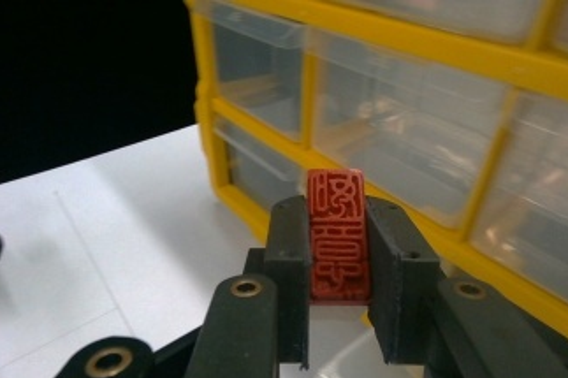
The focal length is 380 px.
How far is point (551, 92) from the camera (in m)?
0.136
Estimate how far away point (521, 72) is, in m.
0.140
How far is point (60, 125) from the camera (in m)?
0.828
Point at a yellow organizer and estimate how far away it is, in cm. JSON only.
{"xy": [502, 127], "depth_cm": 15.7}
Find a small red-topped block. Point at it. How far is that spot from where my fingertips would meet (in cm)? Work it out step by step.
Where the fingertips would meet: pixel (330, 239), depth ≈ 11.2 cm
Small red-topped block: pixel (340, 282), depth ≈ 9.3 cm
Forward = object depth − fingertip depth = 9.3 − 11.2 = -1.9 cm
Right of the fingertips ≈ 0.1 cm
Down from the fingertips ≈ 0.9 cm
Straight-line distance = √(forward² + right² + down²) = √((-1.9)² + 0.1² + 0.9²) = 2.1 cm
